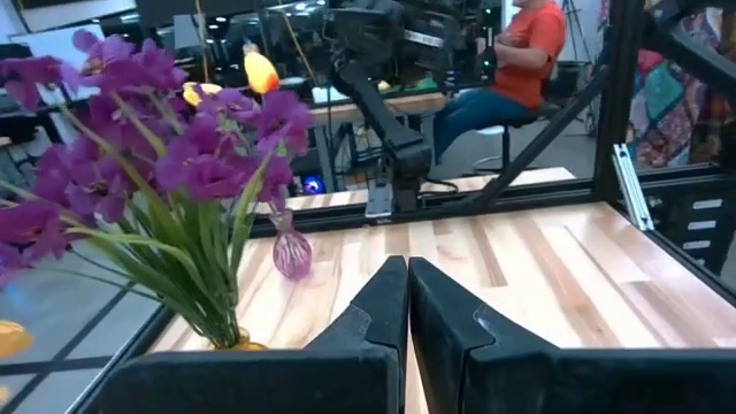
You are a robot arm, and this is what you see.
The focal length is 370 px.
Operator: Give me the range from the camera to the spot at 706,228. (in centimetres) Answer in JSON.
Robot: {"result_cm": 68.4}
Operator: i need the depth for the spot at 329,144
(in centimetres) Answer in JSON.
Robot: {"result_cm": 224.8}
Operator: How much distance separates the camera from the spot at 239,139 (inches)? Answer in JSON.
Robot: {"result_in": 7.9}
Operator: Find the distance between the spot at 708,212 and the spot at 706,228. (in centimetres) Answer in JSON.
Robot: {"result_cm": 3.3}
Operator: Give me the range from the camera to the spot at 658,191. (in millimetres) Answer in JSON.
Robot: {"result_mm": 666}
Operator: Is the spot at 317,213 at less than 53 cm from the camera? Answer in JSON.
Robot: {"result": false}
